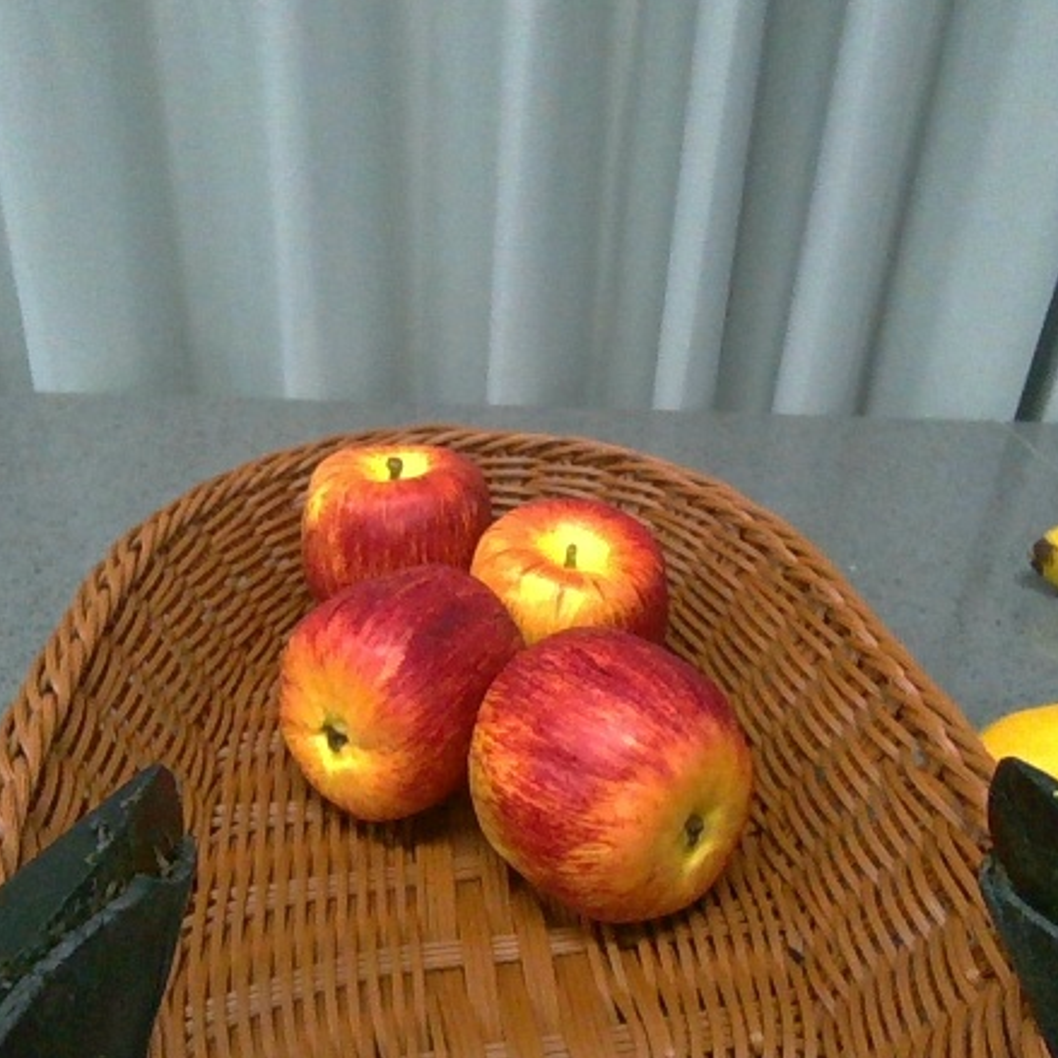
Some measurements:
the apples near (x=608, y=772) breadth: 7.4 cm.
